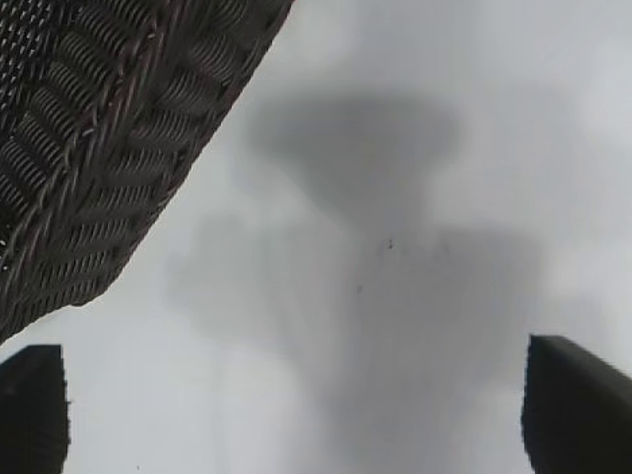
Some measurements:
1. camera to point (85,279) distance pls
32.7 cm.
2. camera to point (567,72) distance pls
26.8 cm.
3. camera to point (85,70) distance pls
37.0 cm.
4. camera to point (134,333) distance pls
34.8 cm.
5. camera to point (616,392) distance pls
9.8 cm.
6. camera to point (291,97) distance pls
32.4 cm.
